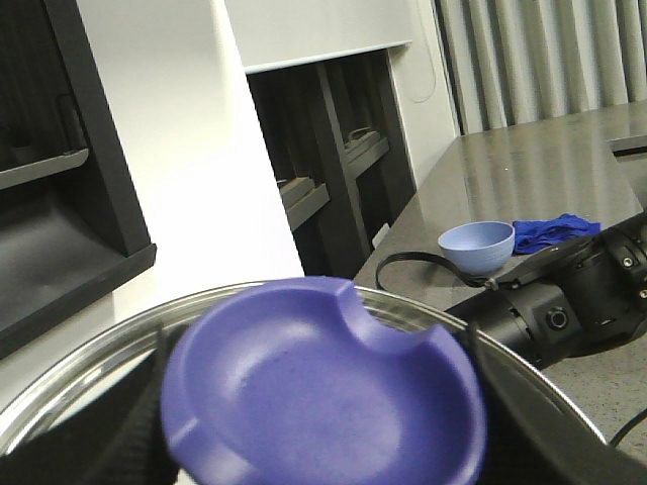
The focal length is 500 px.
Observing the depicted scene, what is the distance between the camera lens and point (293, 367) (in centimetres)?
9.4

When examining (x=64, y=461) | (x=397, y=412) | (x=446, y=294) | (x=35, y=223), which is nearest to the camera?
(x=64, y=461)

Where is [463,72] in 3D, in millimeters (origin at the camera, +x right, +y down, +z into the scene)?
(672, -724, 2417)

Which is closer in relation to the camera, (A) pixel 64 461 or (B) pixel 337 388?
(A) pixel 64 461

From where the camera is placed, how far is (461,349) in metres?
0.091

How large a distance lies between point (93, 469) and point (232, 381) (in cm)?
2.9

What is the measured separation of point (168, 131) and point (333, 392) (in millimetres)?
598

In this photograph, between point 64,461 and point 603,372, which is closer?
point 64,461

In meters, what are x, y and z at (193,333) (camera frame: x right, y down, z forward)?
(-0.024, 0.020, 0.092)

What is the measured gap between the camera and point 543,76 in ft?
7.554

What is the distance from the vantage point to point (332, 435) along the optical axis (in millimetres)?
87

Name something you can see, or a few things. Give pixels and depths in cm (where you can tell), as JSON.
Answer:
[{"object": "metal-rimmed lid", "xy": [92, 349], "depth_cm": 21.0}, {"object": "blue cloth", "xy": [551, 230], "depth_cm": 102.4}, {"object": "blue bowl", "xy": [475, 248]}]

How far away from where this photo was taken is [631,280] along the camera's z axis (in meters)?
0.292

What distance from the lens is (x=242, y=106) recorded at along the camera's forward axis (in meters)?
0.798

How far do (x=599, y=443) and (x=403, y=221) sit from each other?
1.349m

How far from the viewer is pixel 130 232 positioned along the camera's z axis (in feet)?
1.566

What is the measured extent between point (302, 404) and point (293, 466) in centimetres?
1.0

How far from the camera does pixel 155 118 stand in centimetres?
61.7
